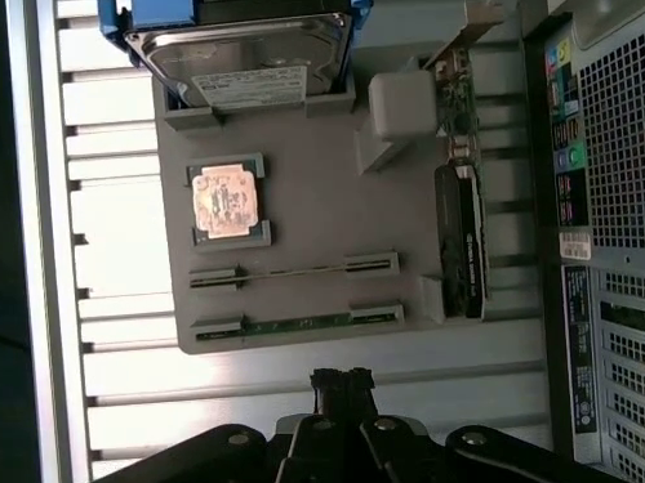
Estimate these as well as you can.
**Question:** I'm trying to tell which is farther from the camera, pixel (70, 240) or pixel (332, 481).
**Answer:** pixel (70, 240)

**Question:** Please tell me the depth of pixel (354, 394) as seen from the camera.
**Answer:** approximately 13.2 cm

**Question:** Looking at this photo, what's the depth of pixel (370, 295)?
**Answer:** approximately 36.6 cm

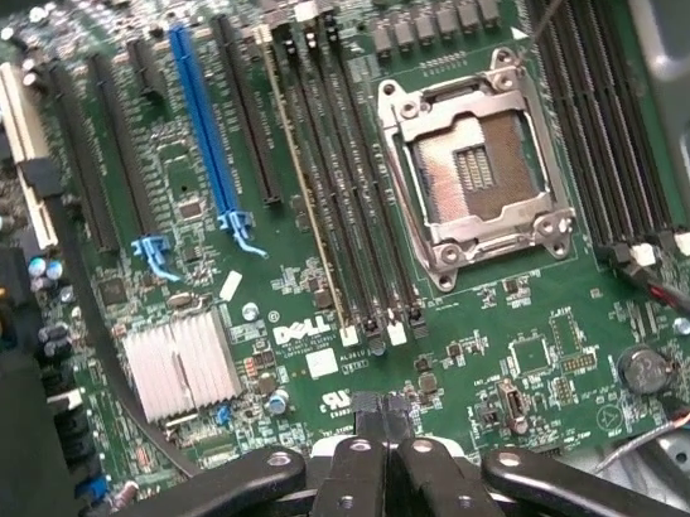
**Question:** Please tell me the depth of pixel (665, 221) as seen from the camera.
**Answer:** approximately 22.7 cm

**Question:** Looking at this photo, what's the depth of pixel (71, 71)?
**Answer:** approximately 23.8 cm

